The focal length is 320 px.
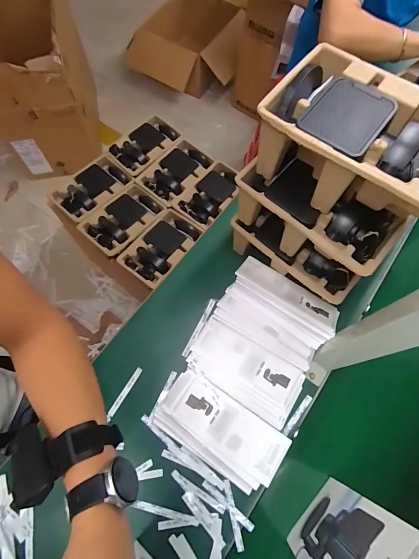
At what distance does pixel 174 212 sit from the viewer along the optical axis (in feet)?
3.052

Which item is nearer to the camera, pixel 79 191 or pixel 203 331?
pixel 203 331

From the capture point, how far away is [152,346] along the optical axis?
1.954 ft

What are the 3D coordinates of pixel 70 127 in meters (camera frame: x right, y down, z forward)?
(-0.589, -0.643, 1.340)

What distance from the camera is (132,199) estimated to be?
95.7cm

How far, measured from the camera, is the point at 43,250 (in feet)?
4.655

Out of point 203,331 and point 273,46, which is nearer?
point 203,331

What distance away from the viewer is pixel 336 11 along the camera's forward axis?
0.665m

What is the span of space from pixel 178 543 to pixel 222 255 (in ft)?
1.553

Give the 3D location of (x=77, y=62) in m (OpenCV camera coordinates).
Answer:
(-0.608, -1.001, 1.460)

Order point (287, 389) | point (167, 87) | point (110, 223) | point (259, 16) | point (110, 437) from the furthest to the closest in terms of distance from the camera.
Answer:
point (167, 87)
point (259, 16)
point (110, 223)
point (287, 389)
point (110, 437)

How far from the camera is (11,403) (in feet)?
1.674

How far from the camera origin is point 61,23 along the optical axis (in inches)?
55.08

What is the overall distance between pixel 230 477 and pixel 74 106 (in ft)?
4.517

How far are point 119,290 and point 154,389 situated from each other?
886mm

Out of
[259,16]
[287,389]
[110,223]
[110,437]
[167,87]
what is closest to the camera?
[110,437]

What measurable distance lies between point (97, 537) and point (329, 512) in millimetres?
320

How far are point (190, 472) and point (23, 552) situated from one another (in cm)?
25.4

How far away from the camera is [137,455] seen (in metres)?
0.503

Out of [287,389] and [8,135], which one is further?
[8,135]

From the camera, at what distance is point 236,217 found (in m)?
0.545

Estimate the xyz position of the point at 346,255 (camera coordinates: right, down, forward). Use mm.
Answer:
(181, -32, 417)

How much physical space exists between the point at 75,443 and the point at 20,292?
0.537ft
